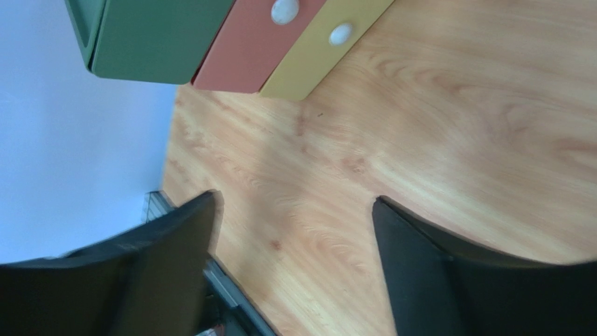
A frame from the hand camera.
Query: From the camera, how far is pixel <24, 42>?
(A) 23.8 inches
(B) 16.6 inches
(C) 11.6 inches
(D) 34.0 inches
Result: (B)
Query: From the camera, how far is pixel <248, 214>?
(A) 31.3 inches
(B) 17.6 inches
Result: (B)
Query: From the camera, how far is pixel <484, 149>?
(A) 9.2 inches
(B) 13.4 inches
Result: (A)
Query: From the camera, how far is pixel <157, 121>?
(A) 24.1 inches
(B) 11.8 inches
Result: (A)
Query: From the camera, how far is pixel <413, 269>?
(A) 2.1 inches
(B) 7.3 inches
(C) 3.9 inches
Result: (C)
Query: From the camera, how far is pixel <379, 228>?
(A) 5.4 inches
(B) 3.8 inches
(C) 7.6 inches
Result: (A)
